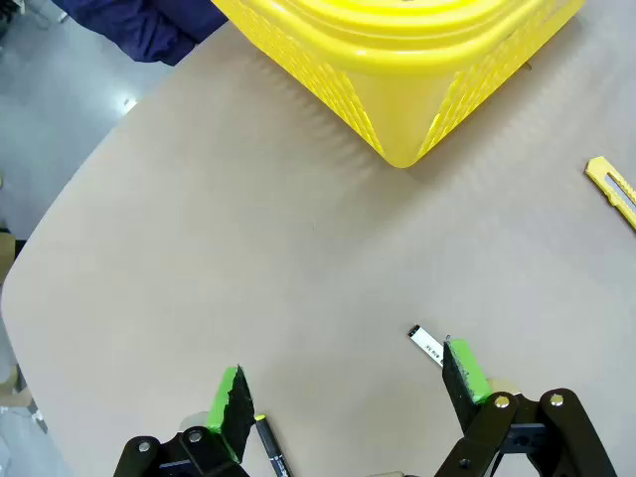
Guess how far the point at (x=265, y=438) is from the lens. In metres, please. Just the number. 0.235
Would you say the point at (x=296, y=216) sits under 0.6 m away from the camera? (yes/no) Yes
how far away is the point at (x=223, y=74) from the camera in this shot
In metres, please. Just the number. 0.291
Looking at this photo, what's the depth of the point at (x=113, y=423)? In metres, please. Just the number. 0.269
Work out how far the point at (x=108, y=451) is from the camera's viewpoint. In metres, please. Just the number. 0.267
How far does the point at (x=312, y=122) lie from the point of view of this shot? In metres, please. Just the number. 0.267
